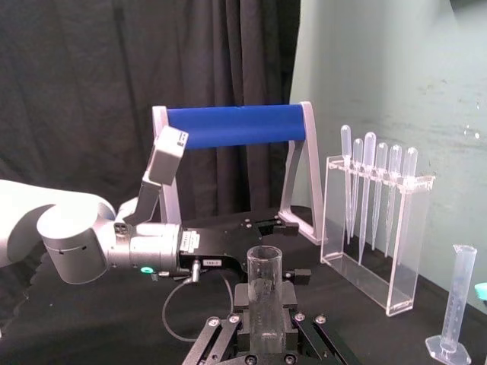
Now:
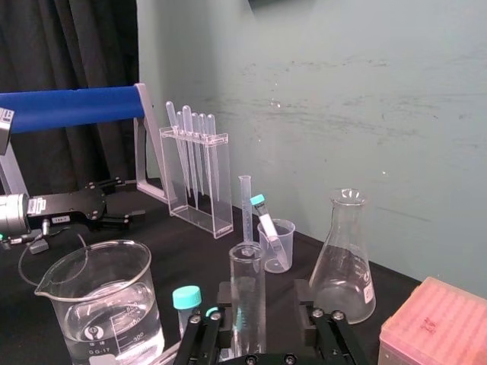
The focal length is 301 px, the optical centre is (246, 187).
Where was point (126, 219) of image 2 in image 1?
[288, 279]
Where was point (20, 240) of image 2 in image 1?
[167, 273]
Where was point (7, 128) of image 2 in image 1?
[180, 154]
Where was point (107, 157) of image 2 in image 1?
[251, 176]
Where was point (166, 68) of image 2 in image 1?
[319, 86]
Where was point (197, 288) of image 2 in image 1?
out of view
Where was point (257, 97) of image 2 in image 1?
[441, 123]
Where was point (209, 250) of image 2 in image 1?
[382, 335]
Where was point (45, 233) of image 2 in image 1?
[194, 278]
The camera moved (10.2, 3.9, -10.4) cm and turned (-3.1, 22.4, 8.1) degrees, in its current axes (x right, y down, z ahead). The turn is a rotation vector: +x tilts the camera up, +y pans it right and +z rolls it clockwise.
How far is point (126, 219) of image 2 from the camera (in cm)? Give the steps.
In image 1: (288, 279)
Lens distortion: small
Without the rotation = (288, 279) rotated by (3.1, -22.4, -8.1) degrees = (181, 264)
Shift in x = 181 - 126 = 55 px
Pixels from centre = 181 - 246 = -65 px
Depth = (focal length * move right - pixels from centre * move ahead) / shift = (301 * 10.2 - (-65) * (-10.4)) / 55 = (3070.2 - 676) / 55 = 2394.2 / 55 = 43.5 cm
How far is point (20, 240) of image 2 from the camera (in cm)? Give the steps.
In image 1: (167, 273)
Lens distortion: small
Without the rotation = (167, 273) rotated by (3.1, -22.4, -8.1) degrees = (37, 292)
Shift in y = 292 - 240 = 52 px
Pixels from centre = 292 - 187 = 105 px
Depth = (focal length * move down - pixels from centre * move ahead) / shift = (301 * 3.9 - 105 * (-10.4)) / 52 = (1173.9 - (-1092)) / 52 = 2265.9 / 52 = 43.6 cm
